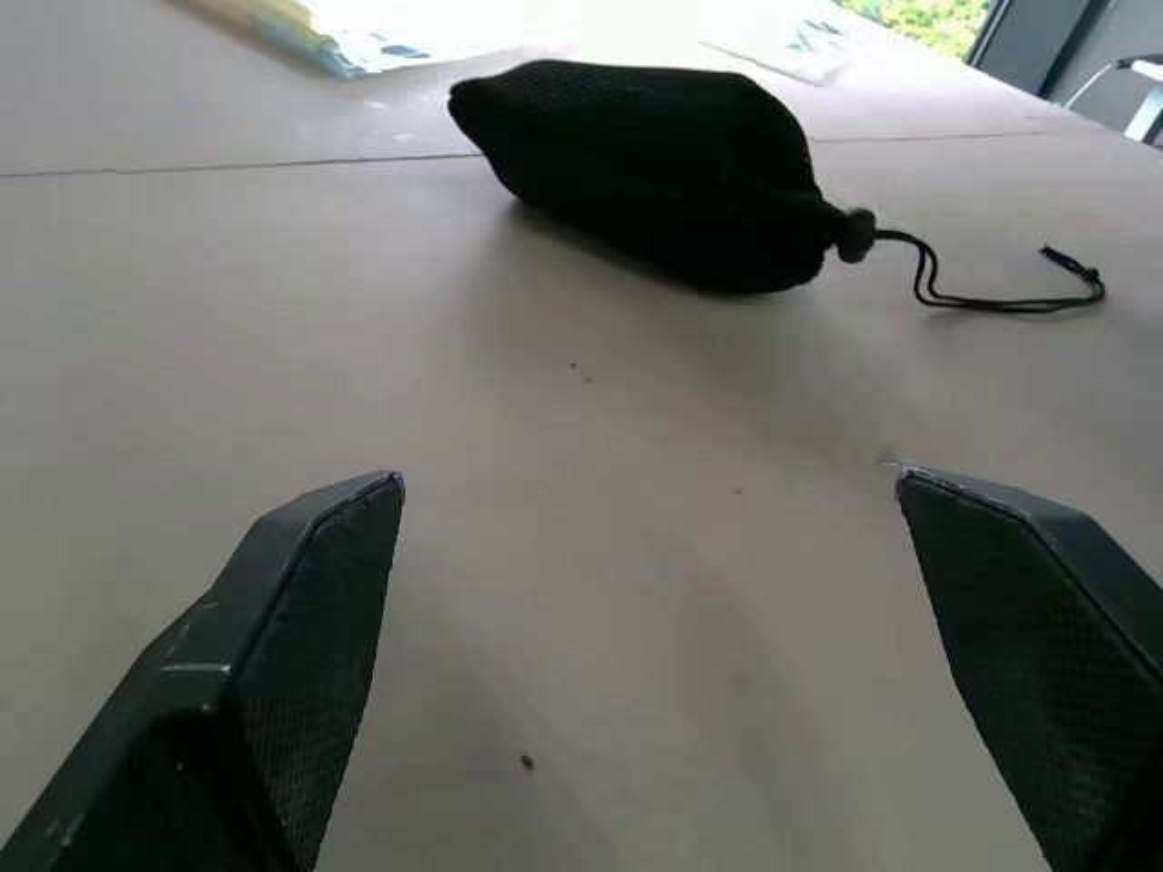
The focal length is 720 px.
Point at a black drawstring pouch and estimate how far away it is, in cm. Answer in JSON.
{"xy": [680, 168], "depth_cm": 24.8}
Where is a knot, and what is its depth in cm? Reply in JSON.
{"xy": [858, 231], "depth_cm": 25.1}
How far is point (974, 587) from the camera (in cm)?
8.3
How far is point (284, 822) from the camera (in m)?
0.06
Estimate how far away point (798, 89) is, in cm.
50.8
